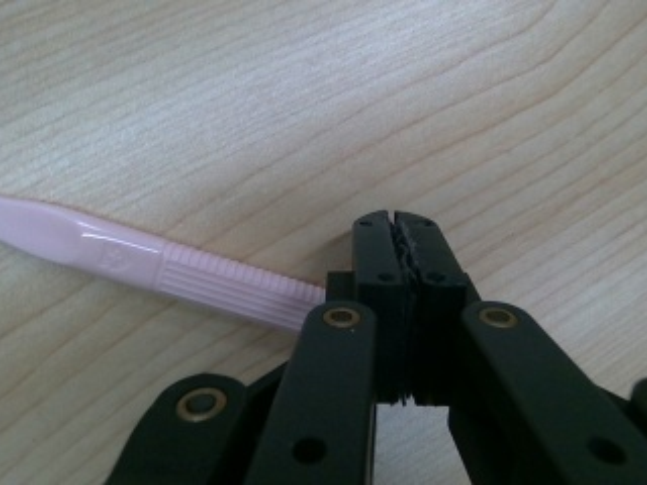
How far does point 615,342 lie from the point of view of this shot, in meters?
0.124 meters
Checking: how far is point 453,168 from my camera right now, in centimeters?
11.3 centimeters
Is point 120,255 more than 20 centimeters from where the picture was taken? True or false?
false
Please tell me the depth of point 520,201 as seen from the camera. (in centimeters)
11.7 centimeters
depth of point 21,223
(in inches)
3.9 inches
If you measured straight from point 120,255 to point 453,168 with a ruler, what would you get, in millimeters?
85 millimeters
